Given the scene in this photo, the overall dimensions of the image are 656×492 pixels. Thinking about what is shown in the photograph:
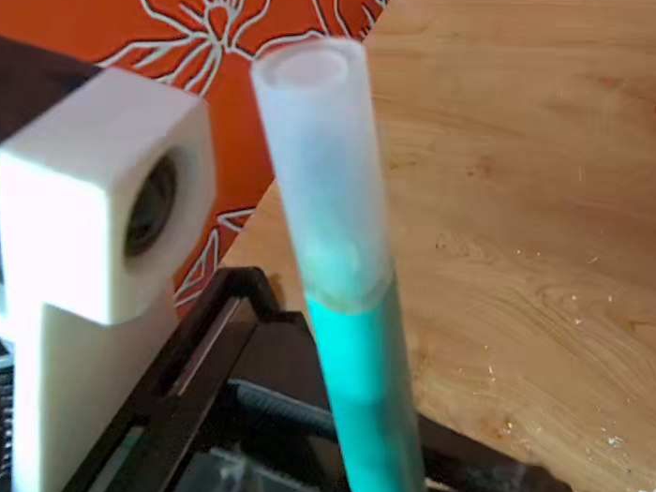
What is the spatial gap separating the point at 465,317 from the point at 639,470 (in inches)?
6.67

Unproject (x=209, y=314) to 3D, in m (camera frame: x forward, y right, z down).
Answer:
(0.181, -0.032, 0.016)

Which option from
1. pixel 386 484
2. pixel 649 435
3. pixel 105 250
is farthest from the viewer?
pixel 649 435

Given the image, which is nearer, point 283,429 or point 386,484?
point 386,484

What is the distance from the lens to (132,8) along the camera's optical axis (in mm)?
683

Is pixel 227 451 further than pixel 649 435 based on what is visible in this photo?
No

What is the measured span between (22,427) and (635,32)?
0.58m

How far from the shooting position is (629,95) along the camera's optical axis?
51.9 centimetres

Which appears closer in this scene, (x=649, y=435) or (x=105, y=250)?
(x=105, y=250)

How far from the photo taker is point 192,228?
0.13 meters

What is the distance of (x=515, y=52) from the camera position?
2.070ft

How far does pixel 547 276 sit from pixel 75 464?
41.4 centimetres

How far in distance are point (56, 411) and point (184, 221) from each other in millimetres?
42

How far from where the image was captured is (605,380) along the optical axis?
0.43 m

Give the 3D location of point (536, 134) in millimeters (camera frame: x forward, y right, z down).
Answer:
(565, 195, -99)

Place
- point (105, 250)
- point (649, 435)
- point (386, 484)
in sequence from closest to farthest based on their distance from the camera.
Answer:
point (105, 250) < point (386, 484) < point (649, 435)

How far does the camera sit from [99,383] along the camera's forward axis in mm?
144

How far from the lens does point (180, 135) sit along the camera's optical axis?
11.0 centimetres

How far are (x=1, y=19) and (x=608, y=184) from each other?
579mm

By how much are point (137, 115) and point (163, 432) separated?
0.07 m

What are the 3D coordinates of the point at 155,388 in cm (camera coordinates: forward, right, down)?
(16.4, -4.1, 3.1)

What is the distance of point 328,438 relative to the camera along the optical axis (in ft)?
0.52

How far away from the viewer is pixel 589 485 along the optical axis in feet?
1.35
